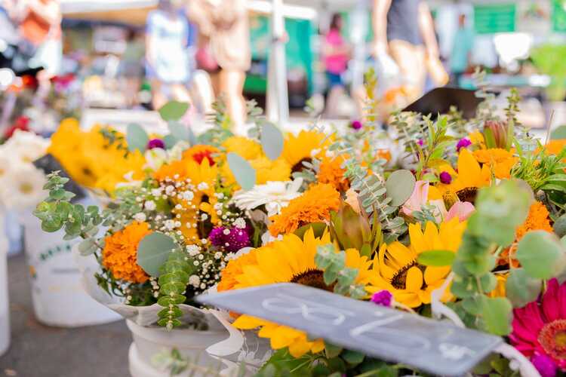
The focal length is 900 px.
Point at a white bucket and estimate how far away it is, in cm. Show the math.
Location: (59, 280)
Endpoints: (23, 215), (85, 325)
Apparent size = √((85 - 23)² + (325 - 215)²) = 126 px
Real size ≈ 29.1 cm
Distance = focal length × real size / apparent size = 900 × 29.1 / 126 = 207.9 cm
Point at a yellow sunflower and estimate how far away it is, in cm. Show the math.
Location: (287, 270)
Endpoints: (243, 329), (329, 235)
Apparent size = √((329 - 243)² + (329 - 235)²) = 127 px
Real size ≈ 13.2 cm
Distance = focal length × real size / apparent size = 900 × 13.2 / 127 = 93.5 cm
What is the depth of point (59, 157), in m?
1.70
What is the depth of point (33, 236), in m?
2.02
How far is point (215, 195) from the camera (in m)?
1.11
